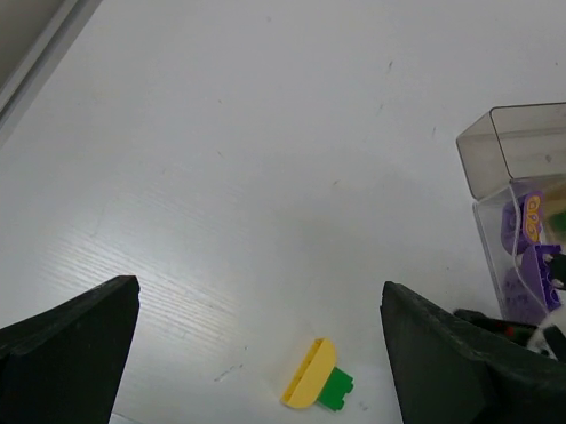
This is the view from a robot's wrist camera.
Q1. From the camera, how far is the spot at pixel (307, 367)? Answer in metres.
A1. 0.367 metres.

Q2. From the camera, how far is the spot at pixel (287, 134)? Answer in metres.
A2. 0.455 metres.

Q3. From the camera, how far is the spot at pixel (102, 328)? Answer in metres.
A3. 0.119 metres.

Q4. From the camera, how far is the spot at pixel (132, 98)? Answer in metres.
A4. 0.431 metres.

